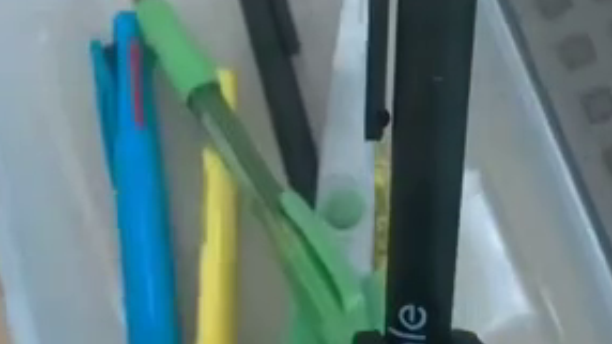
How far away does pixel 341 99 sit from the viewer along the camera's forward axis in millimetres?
203

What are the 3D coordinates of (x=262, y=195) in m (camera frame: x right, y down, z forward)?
(-0.011, 0.007, 0.186)

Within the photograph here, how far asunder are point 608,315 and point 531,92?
0.217 ft

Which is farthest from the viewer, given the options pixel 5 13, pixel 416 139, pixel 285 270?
pixel 5 13

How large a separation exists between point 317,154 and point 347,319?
0.176 feet

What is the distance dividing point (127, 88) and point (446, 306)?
0.426 ft

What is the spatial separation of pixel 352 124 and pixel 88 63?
0.082 meters

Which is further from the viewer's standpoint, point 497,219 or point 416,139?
point 497,219

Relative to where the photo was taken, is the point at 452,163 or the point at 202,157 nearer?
the point at 452,163

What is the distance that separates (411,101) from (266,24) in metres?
0.120

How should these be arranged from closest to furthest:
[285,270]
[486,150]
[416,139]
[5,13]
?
[416,139]
[285,270]
[486,150]
[5,13]

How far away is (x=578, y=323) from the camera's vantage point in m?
0.183

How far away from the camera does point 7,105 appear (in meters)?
0.216

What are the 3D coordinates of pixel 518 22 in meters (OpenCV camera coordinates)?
(0.063, -0.044, 0.205)

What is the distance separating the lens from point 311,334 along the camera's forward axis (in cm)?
17.1

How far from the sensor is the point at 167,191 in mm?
199

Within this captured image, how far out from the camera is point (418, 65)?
0.091m

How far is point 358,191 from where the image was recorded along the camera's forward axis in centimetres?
18.9

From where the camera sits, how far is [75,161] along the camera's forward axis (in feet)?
0.684

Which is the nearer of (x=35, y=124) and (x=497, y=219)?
(x=497, y=219)

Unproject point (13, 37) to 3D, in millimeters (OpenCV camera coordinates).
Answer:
(-89, -41, 221)

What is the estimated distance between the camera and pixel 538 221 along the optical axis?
0.191 metres

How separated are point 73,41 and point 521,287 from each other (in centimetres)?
15.1
